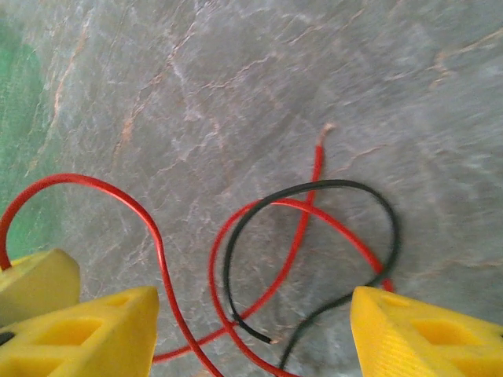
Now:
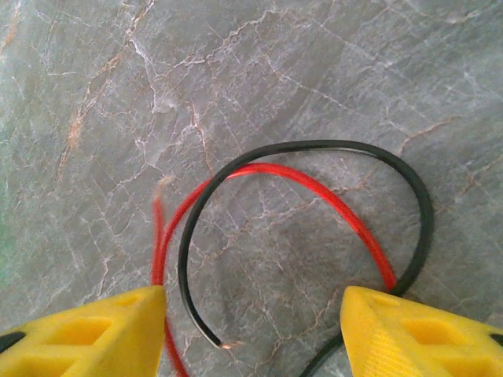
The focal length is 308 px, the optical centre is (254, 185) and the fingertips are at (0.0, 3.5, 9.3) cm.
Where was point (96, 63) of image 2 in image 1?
[145, 77]
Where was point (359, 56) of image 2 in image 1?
[327, 96]
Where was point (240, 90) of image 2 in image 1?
[247, 110]
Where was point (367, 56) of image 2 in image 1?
[332, 96]
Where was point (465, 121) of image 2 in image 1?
[389, 148]
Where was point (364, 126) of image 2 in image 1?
[327, 145]
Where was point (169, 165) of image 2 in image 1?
[195, 160]
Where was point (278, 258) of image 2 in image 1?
[267, 232]
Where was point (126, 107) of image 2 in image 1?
[166, 114]
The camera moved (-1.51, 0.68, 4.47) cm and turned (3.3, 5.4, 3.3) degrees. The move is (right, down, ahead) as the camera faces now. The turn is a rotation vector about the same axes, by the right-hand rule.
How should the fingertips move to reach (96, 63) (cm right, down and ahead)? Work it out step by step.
In image 1: (145, 77)
Lens distortion: small
Corrected for the turn = (145, 77) rotated by (-3.3, -5.4, -3.3) degrees = (108, 100)
Parallax in y = 100 - 63 = 37 px
Pixels from centre = 100 - 185 = -85 px
Depth = (focal length · move down - pixels from centre · move ahead) / parallax = (308 · 0.68 - (-85) · 4.47) / 37 = (209.44 - (-379.95)) / 37 = 589.39 / 37 = 15.9 cm
Right of the camera ≈ -8.3 cm
Down from the camera ≈ -6.4 cm
Offset = (right, down, depth) - fingertips = (-8.3, -6.4, 15.9) - (0.0, 3.5, 9.3) = (-8.3, -9.9, 6.6) cm
Would the fingertips close on that exact spot? no
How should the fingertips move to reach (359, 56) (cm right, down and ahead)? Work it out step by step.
In image 1: (327, 96)
Lens distortion: small
Corrected for the turn = (327, 96) rotated by (-3.3, -5.4, -3.3) degrees = (292, 113)
Parallax in x = 292 - 359 = -67 px
Pixels from centre = 292 - 254 = 38 px
Depth = (focal length · move right - pixels from centre · move ahead) / parallax = (308 · (-1.51) - 38 · 4.47) / (-67) = (-465.08 - 169.86) / (-67) = -634.94 / (-67) = 9.5 cm
Right of the camera = (x - centre x) · depth / focal length = (359 - 254) · 9.5 / 308 = 3.2 cm
Down from the camera = (y - centre y) · depth / focal length = (56 - 185) · 9.5 / 308 = -4.0 cm
Offset = (right, down, depth) - fingertips = (3.2, -4.0, 9.5) - (0.0, 3.5, 9.3) = (3.2, -7.5, 0.2) cm
Would the fingertips close on that exact spot? no
